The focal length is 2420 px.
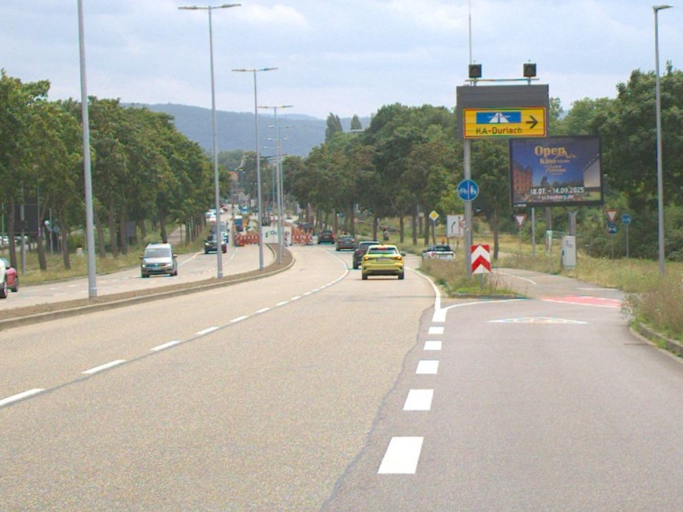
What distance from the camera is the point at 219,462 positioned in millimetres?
16445

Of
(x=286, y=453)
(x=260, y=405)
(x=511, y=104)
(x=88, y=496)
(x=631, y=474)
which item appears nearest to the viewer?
(x=88, y=496)

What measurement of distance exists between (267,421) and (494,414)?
7.05 ft

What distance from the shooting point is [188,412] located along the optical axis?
69.7 ft

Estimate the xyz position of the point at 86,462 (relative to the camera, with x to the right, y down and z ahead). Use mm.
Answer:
(-1733, 1394, 16462)

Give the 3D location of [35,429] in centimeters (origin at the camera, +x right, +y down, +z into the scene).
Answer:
(-244, 138, 1934)

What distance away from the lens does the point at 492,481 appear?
50.2 ft

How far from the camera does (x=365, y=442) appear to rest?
18158 millimetres

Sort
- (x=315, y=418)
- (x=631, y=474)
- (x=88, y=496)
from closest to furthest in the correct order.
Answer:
(x=88, y=496)
(x=631, y=474)
(x=315, y=418)

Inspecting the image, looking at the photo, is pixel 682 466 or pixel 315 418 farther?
pixel 315 418

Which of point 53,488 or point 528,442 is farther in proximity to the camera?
point 528,442

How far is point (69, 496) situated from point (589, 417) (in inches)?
297

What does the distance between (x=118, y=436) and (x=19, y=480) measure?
340cm

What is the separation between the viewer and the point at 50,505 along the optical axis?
1379cm

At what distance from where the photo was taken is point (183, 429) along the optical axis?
64.4 feet

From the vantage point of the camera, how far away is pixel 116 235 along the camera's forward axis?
56361 mm

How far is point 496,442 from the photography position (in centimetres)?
1820

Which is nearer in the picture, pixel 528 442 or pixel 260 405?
pixel 528 442

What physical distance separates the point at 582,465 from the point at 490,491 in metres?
2.05

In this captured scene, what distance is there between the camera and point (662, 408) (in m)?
21.8

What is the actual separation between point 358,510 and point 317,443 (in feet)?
15.0

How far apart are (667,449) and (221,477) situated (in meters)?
3.94

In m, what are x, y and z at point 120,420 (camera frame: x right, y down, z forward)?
(-1.85, 1.37, 20.26)
